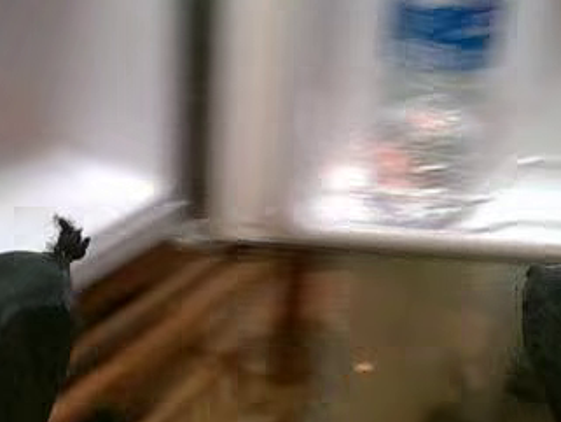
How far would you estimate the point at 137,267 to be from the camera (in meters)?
0.486

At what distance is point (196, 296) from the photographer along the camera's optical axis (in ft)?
1.552

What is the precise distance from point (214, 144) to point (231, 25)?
0.273ft

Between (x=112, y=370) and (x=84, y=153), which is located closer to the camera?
(x=112, y=370)

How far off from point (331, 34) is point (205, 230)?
192mm

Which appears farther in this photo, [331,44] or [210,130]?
[210,130]

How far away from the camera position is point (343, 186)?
0.427 m

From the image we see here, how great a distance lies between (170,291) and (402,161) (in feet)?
0.576

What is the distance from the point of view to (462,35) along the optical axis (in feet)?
1.192

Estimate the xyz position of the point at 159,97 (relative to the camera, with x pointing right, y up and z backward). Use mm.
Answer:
(-82, 77, -479)

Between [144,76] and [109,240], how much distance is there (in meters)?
0.115

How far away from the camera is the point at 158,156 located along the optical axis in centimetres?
50.0

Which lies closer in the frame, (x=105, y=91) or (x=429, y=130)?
(x=429, y=130)

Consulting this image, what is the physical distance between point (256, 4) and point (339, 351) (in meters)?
0.350

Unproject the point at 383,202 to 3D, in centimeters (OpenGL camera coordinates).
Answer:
(6.0, 0.5, -42.4)

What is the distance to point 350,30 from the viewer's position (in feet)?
1.334

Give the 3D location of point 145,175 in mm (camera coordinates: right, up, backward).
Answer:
(-97, 25, -510)

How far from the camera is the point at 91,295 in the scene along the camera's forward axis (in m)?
0.452

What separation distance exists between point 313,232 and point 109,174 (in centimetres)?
17.9

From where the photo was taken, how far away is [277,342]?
0.648 m

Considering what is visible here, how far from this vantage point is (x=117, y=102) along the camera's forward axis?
1.634 ft
